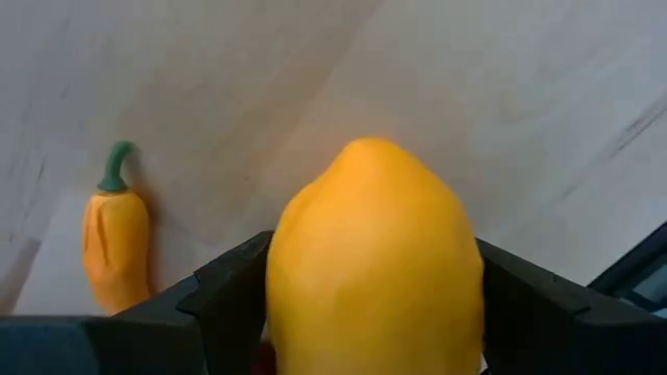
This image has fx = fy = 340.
Which direction, right or left as seen in the image, should the small orange pepper at [116, 245] be nudged to get it closer to the orange-yellow rounded fruit at [374, 261]?

right

Would shoving the small orange pepper at [116, 245] rightward bring it closer to the middle of the picture?

yes

